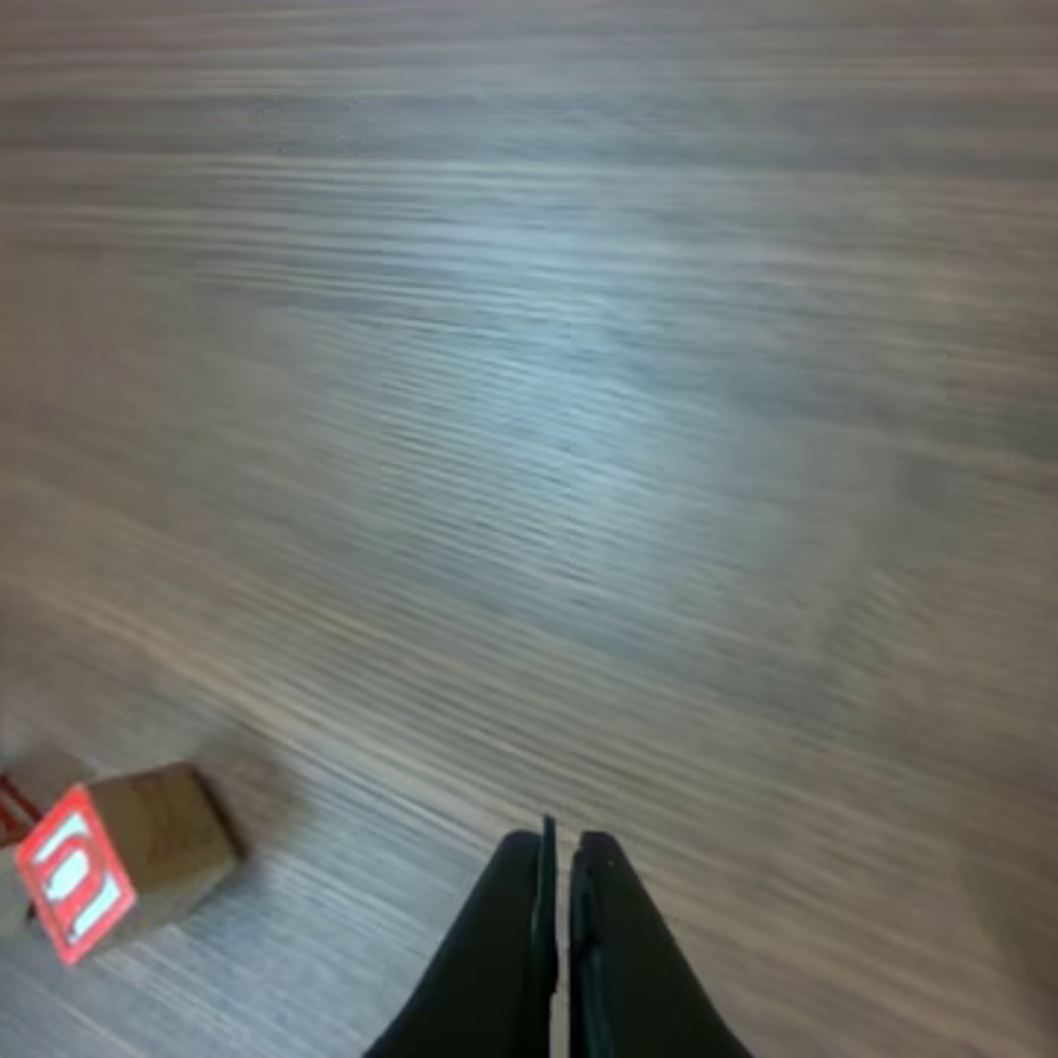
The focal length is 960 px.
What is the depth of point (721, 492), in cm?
17.9
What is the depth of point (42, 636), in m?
0.260
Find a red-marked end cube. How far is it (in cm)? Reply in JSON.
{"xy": [77, 883], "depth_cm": 20.7}
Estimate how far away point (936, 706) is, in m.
0.161
